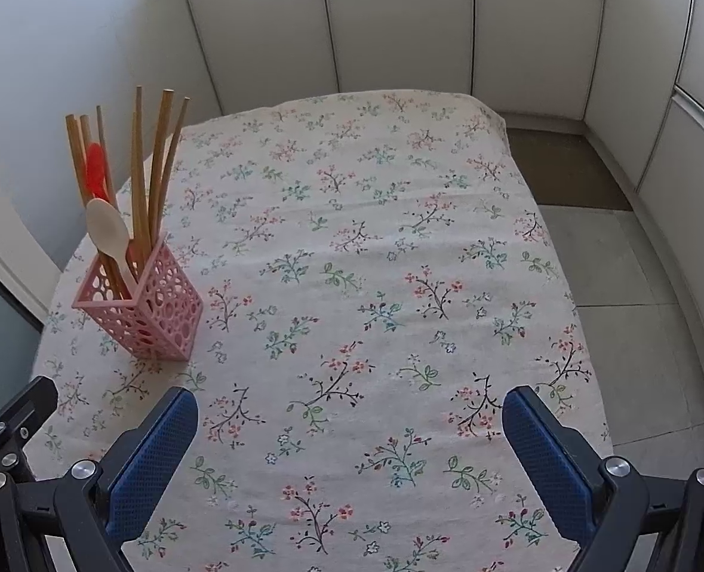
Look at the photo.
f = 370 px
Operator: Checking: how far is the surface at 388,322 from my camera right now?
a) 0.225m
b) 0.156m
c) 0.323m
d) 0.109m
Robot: c
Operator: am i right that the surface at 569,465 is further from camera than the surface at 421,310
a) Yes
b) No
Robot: b
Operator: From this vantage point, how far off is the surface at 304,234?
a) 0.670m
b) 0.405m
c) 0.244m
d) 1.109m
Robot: b
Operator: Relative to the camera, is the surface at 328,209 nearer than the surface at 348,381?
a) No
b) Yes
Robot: a
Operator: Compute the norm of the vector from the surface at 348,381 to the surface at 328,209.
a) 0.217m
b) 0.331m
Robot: a
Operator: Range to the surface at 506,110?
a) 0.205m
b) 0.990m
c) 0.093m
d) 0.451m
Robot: b
